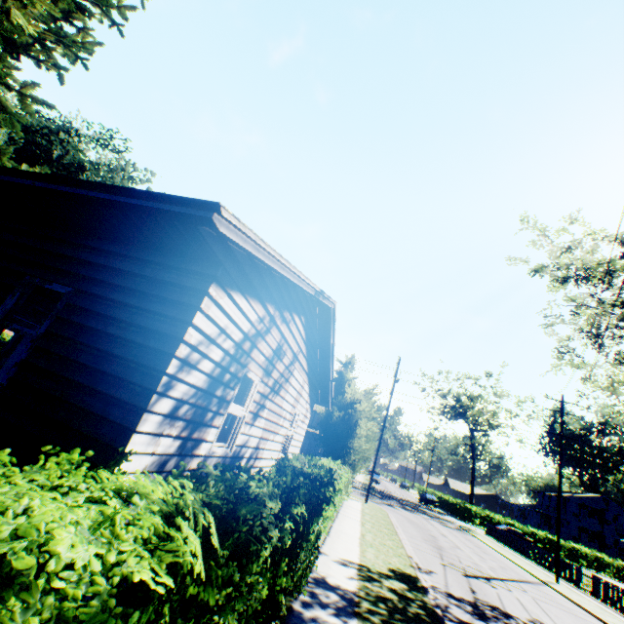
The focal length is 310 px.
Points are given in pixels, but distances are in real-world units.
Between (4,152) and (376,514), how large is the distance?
23.4m

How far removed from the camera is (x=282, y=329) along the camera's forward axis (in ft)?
24.3

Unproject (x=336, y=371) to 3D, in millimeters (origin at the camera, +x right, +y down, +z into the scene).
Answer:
(6270, 15123, 78688)

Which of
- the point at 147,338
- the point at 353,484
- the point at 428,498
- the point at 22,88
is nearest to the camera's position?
the point at 147,338

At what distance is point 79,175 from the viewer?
2722 cm

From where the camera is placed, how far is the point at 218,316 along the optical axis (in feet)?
15.3

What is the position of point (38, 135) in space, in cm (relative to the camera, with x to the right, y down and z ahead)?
(-2326, -1505, 2653)

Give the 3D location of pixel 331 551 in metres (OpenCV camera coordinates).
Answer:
(0.57, 7.14, 9.31)

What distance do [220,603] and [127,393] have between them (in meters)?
2.45

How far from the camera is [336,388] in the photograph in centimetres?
7619

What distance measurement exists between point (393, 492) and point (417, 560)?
4333 cm

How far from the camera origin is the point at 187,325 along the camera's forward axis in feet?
13.4

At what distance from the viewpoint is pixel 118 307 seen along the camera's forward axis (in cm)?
438

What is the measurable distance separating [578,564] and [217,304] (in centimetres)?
6159

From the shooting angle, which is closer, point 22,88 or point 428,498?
point 22,88

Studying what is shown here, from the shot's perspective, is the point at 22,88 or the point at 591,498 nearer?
the point at 22,88

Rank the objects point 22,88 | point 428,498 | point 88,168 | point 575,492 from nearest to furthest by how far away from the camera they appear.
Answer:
point 22,88, point 88,168, point 428,498, point 575,492

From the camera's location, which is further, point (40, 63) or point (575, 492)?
point (575, 492)

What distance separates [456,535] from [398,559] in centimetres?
1870

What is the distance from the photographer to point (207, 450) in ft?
17.4

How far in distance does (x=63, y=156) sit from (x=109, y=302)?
31.6 m

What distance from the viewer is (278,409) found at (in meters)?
8.63

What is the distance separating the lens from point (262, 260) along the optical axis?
4488 millimetres
